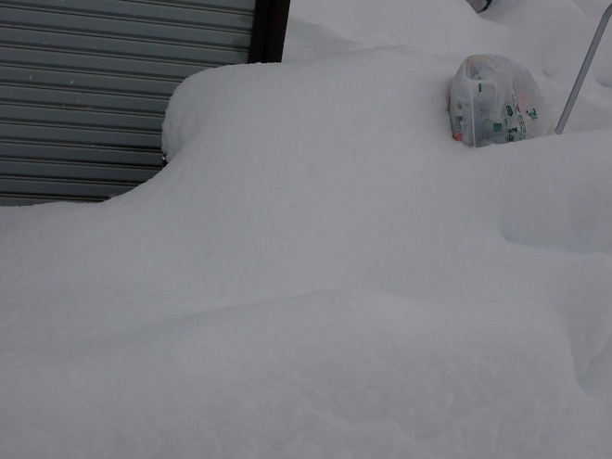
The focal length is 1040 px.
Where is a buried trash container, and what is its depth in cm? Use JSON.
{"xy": [495, 102], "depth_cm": 411.2}
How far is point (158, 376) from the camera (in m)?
3.02
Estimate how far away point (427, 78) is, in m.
4.19
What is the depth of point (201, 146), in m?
4.00
